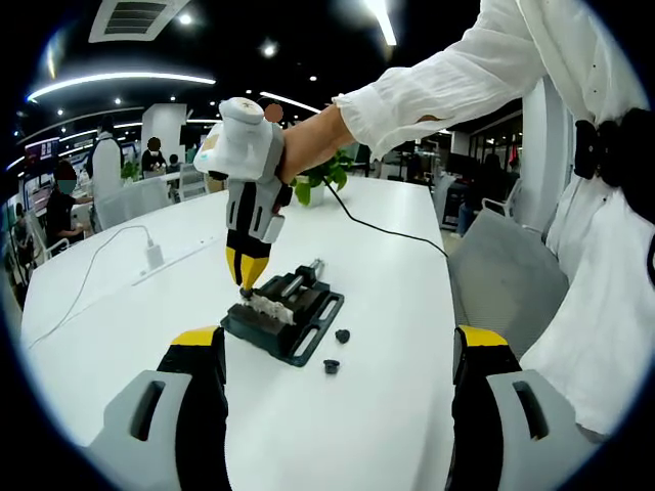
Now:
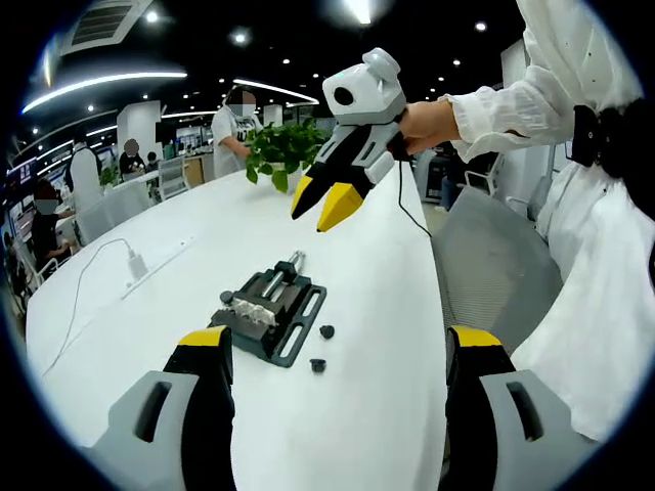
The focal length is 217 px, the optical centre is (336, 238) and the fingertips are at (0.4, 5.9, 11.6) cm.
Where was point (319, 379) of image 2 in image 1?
[331, 380]
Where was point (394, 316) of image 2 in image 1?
[409, 325]
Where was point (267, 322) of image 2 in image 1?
[284, 321]
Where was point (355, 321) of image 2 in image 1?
[371, 329]
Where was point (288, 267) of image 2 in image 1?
[308, 272]
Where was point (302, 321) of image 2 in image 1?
[318, 324]
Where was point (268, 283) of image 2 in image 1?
[288, 285]
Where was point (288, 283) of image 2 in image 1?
[306, 288]
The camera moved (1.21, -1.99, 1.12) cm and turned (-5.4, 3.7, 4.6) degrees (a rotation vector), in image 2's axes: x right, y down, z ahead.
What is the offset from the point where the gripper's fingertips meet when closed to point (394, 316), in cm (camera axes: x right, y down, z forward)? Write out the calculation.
In image 1: (409, 325)
Lens distortion: too large to triangulate
Depth: about 29.2 cm
Right of the camera: about 8.5 cm
Down from the camera: about 11.3 cm
Offset = (right, down, depth) - fingertips = (8.5, 11.3, 29.2) - (0.4, 5.9, 11.6) = (8.1, 5.4, 17.6) cm
Between the fingers? no
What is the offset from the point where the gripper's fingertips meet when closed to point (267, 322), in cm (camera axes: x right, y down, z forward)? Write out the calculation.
In image 1: (284, 321)
Lens distortion: too large to triangulate
Depth: about 23.7 cm
Right of the camera: about -8.2 cm
Down from the camera: about 10.1 cm
Offset = (right, down, depth) - fingertips = (-8.2, 10.1, 23.7) - (0.4, 5.9, 11.6) = (-8.6, 4.2, 12.1) cm
Between the fingers? no
